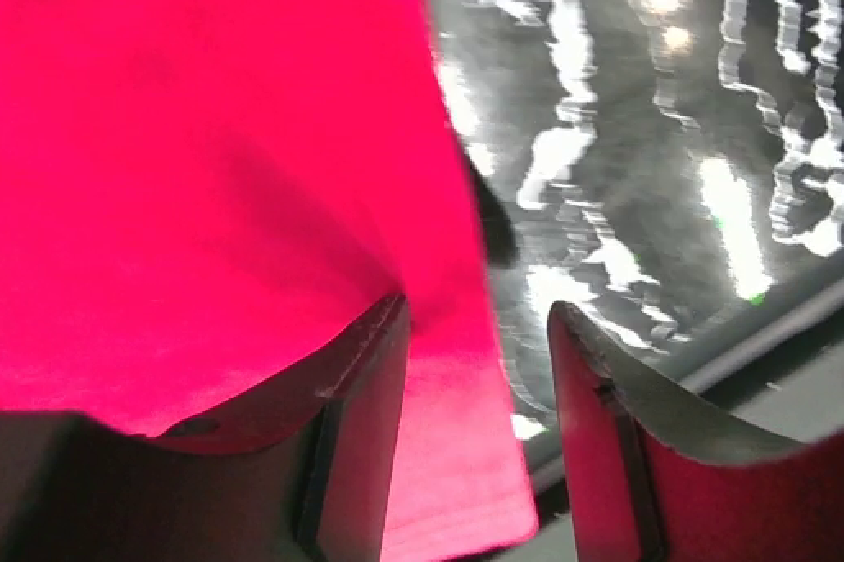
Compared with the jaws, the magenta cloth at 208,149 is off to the left.
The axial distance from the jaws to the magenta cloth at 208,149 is 0.9 cm.
